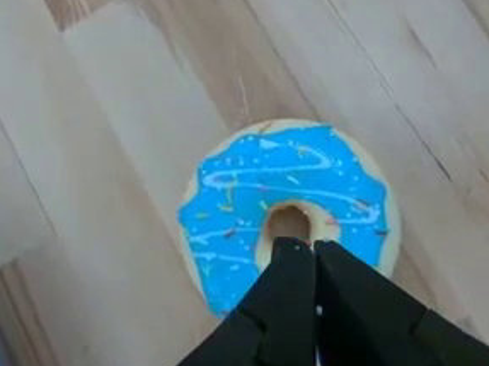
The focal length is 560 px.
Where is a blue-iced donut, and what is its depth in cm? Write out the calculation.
Location: (288, 162)
Endpoints: (180, 234), (386, 184)
Size in the image = sqrt((386 - 180)^2 + (234 - 184)^2) = 212 px
Real size ≈ 7.6 cm
Distance from the camera = focal length * real size / size in the image = 560 * 7.6 / 212 = 20.1 cm
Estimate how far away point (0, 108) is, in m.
0.251
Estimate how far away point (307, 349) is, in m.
0.065
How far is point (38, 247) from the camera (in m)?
0.240
